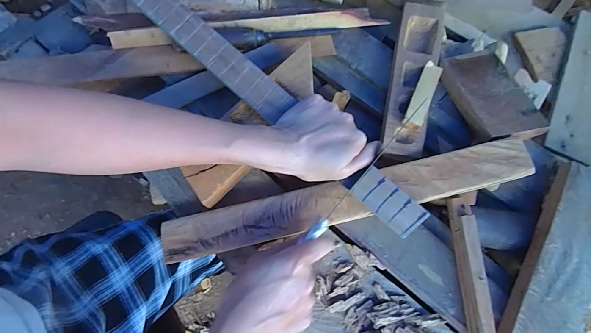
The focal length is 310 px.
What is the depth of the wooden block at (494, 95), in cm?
41.5
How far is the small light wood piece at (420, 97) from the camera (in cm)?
40.6
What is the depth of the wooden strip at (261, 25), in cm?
46.2
